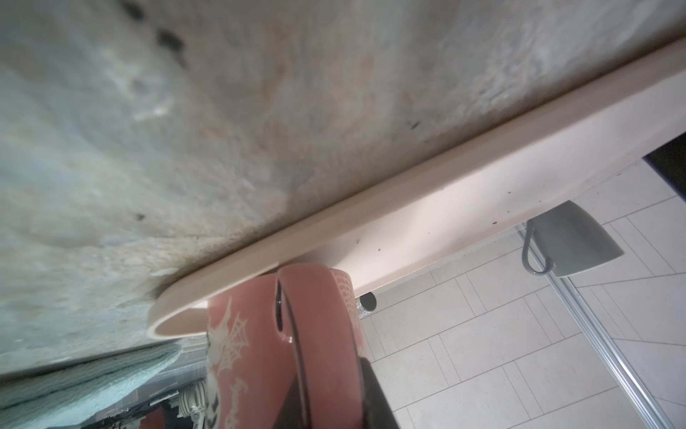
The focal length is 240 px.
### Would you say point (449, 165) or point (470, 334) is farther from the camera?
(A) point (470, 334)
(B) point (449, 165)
(A)

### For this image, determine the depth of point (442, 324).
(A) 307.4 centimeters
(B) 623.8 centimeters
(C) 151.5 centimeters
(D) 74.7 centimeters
(D)

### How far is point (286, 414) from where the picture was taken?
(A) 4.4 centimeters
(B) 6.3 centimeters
(B)

